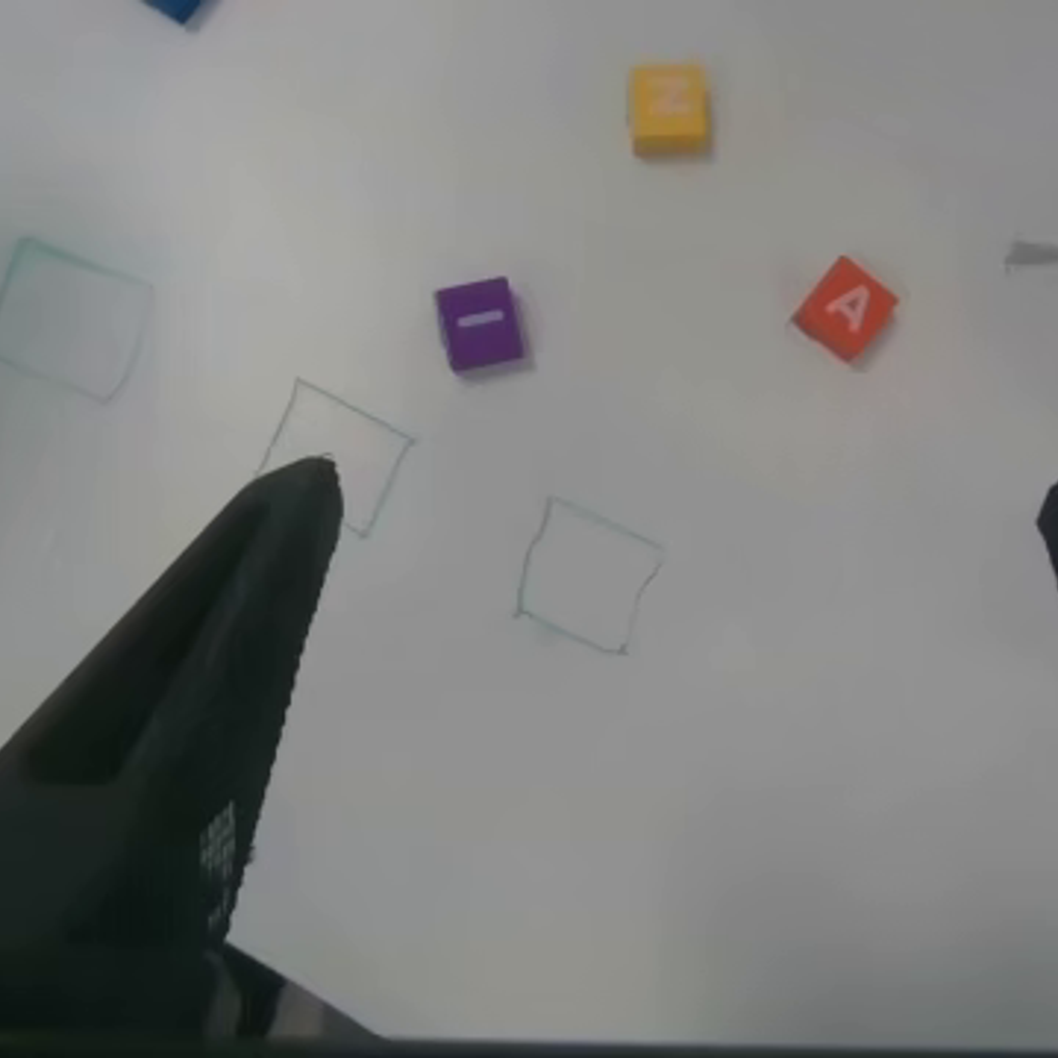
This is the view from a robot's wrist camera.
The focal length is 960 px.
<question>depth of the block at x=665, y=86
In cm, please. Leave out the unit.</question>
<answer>38.2</answer>
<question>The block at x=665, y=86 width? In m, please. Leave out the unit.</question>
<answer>0.031</answer>
